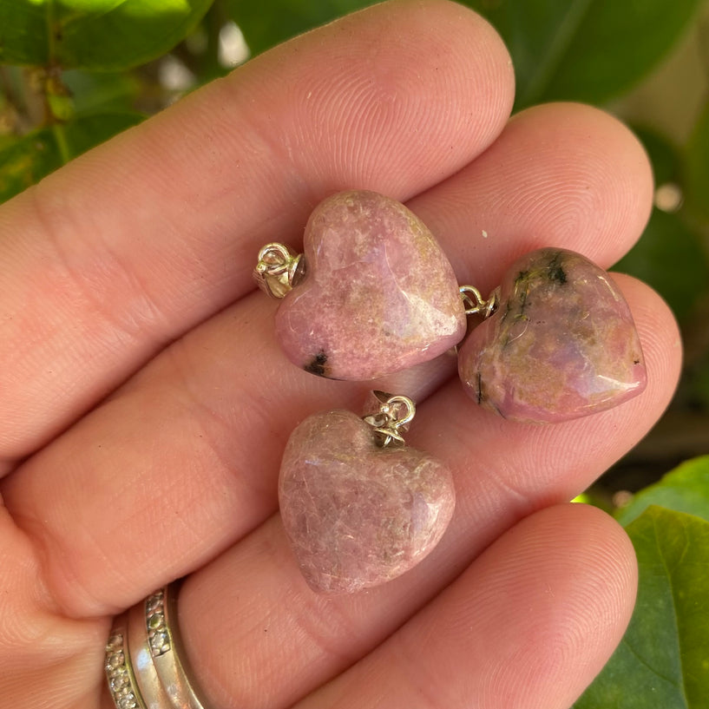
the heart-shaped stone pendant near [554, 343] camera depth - 12.5 cm
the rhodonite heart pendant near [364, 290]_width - 1.8 cm
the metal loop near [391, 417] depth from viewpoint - 13.0 cm
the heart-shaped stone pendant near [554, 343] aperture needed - 1.7 cm
